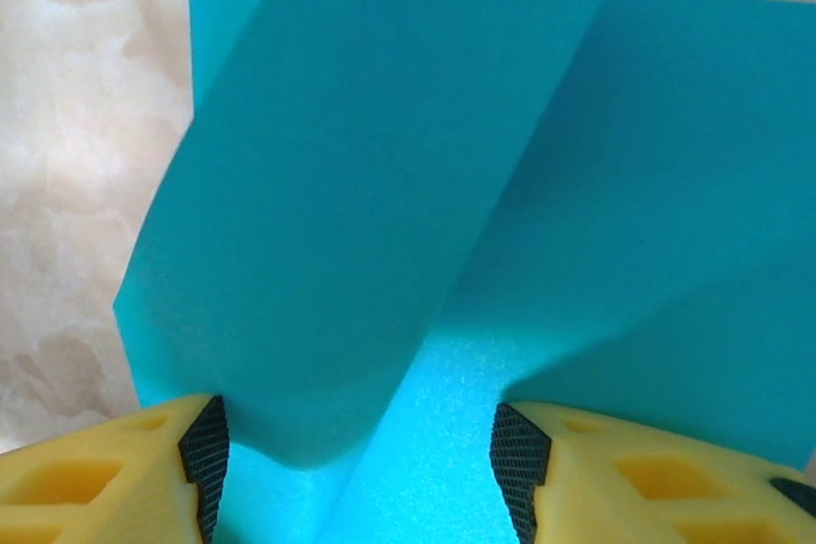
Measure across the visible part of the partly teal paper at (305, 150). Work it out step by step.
Actual span ≈ 5.2 cm
Edges: (202, 97), (476, 239)
Apparent span = √((476 - 202)² + (239 - 97)²) = 309 px
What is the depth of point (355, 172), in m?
0.09
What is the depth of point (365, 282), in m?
0.09
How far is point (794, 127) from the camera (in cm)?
6.1
